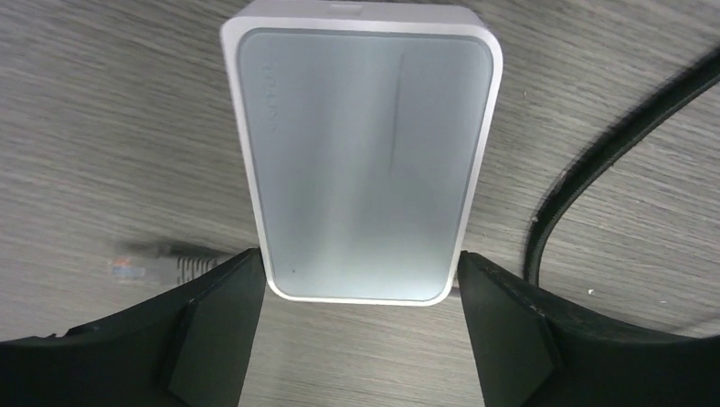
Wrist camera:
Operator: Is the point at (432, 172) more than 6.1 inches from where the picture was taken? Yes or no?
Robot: No
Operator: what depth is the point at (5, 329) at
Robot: 8.5 inches
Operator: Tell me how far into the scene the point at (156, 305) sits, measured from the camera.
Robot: 3.6 inches
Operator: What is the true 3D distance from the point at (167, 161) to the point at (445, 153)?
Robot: 3.9 inches
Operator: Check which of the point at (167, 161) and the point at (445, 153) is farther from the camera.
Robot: The point at (167, 161)
